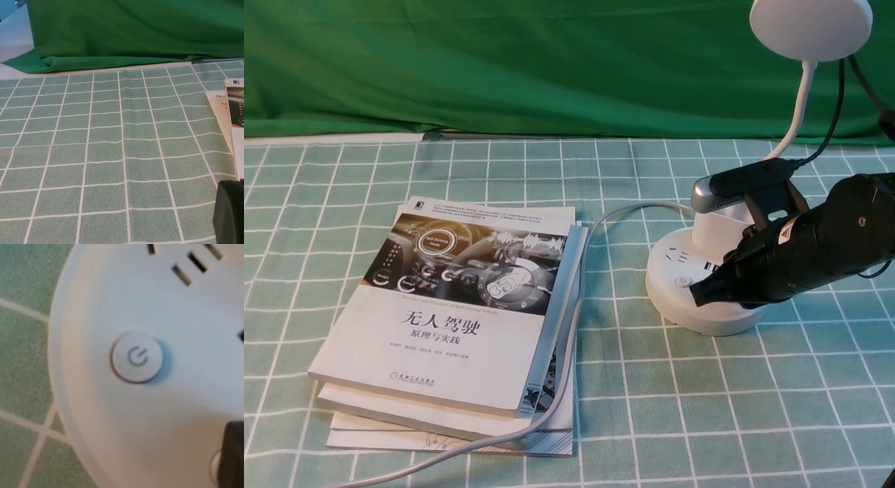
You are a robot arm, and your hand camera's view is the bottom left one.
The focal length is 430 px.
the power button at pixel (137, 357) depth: 12cm.
